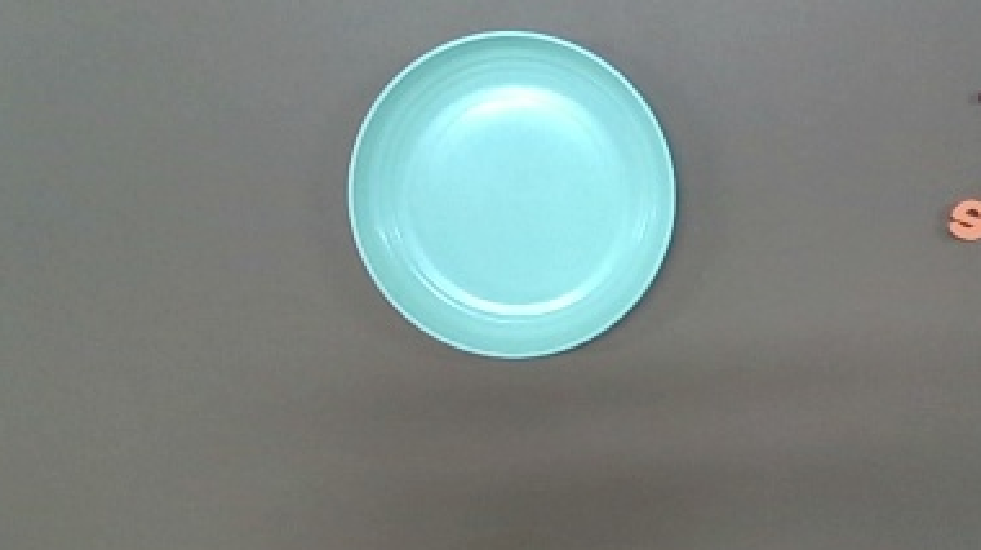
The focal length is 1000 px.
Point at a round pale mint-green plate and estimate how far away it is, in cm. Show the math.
Pixel: (515, 194)
Opposite edges: (396, 78), (628, 310)
Apparent size = sqrt((628 - 396)**2 + (310 - 78)**2) = 328 px
Physical size ~ 19.8 cm
Depth = focal length * physical size / apparent size = 1000 * 19.8 / 328 = 60.4 cm
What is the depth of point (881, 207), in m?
0.634
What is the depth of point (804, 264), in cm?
63.8
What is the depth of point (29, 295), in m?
0.631
